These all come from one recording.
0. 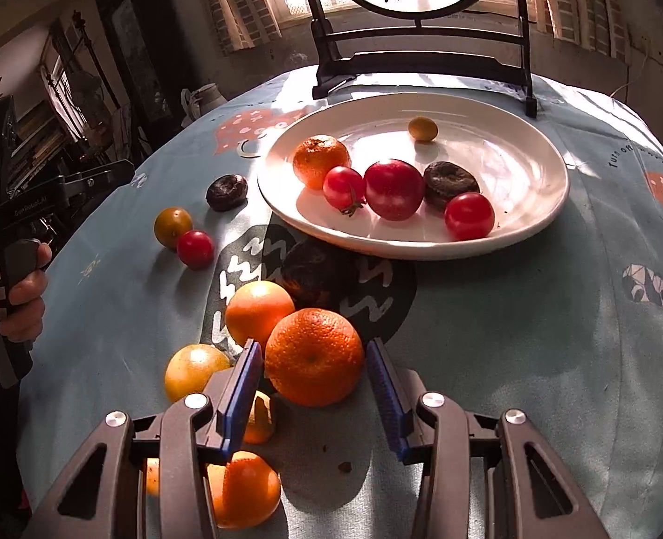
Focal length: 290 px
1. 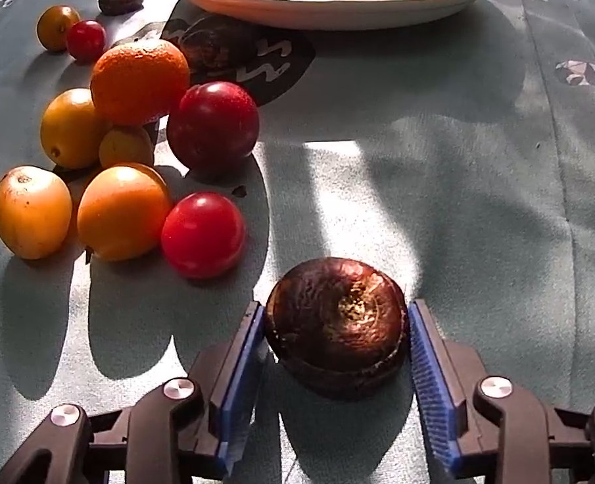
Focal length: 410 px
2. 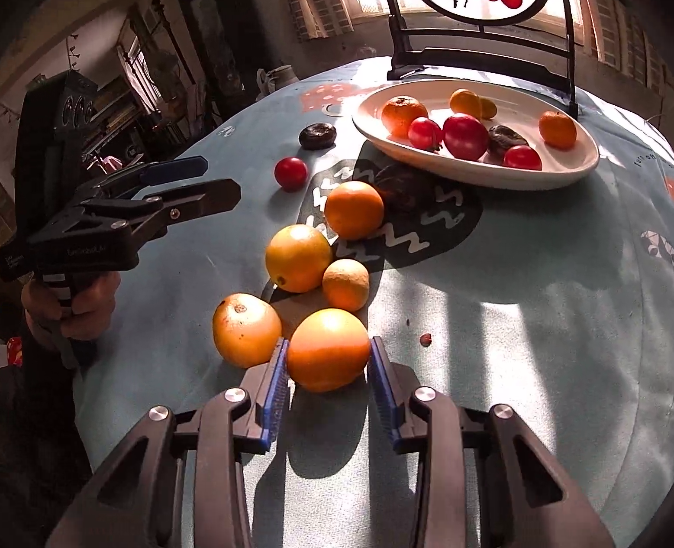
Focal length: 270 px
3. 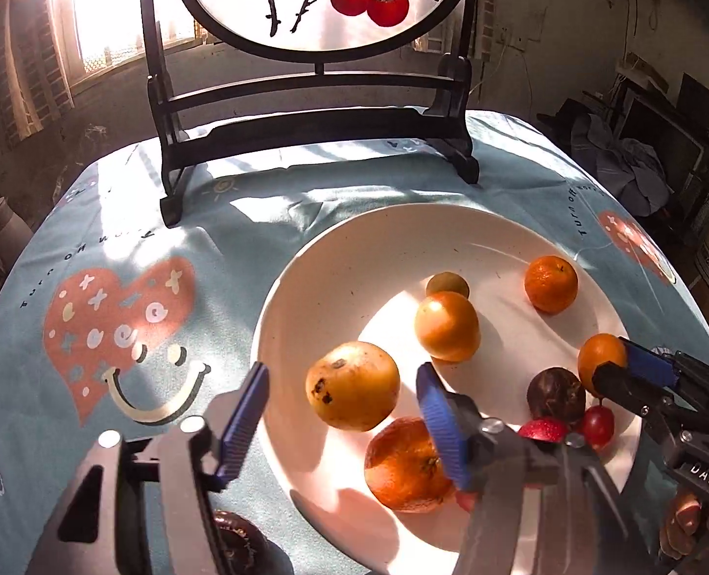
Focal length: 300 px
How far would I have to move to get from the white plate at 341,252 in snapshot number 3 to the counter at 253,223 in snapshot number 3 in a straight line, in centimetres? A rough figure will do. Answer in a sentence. The straight-line distance between the white plate at 341,252 in snapshot number 3 and the counter at 253,223 in snapshot number 3 is 9 cm.
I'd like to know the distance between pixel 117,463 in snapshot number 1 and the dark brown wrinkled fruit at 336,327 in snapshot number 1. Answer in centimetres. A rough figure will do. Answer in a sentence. Measured point to point, pixel 117,463 in snapshot number 1 and the dark brown wrinkled fruit at 336,327 in snapshot number 1 are 7 cm apart.
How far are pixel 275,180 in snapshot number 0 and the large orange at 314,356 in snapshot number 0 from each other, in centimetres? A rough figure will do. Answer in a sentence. The direct distance between pixel 275,180 in snapshot number 0 and the large orange at 314,356 in snapshot number 0 works out to 16 cm.
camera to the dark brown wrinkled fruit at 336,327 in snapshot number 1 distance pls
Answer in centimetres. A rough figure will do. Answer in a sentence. The depth at the dark brown wrinkled fruit at 336,327 in snapshot number 1 is 11 cm.
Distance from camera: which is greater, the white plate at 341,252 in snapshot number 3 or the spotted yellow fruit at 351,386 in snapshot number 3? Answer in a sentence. Between the white plate at 341,252 in snapshot number 3 and the spotted yellow fruit at 351,386 in snapshot number 3, the object deeper in the scene is the white plate.
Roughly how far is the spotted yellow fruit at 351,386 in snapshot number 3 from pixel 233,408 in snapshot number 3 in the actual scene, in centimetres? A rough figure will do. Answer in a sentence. The segment joining the spotted yellow fruit at 351,386 in snapshot number 3 and pixel 233,408 in snapshot number 3 has a length of 4 cm.
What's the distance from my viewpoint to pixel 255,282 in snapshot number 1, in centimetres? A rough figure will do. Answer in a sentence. The camera sees pixel 255,282 in snapshot number 1 at a depth of 14 cm.
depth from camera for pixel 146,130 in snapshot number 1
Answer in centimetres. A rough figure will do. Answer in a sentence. The estimated depth of pixel 146,130 in snapshot number 1 from the camera is 17 cm.
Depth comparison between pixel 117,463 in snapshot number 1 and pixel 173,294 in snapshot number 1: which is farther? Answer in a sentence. Ranking pixel 117,463 in snapshot number 1 and pixel 173,294 in snapshot number 1 by depth, the farther comes out as pixel 173,294 in snapshot number 1.
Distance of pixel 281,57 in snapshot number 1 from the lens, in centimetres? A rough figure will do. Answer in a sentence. Pixel 281,57 in snapshot number 1 appears at a camera distance of 22 cm.
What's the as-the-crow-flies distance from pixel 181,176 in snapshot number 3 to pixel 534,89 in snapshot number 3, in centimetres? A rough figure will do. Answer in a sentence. The real-world distance between pixel 181,176 in snapshot number 3 and pixel 534,89 in snapshot number 3 is approximately 129 cm.
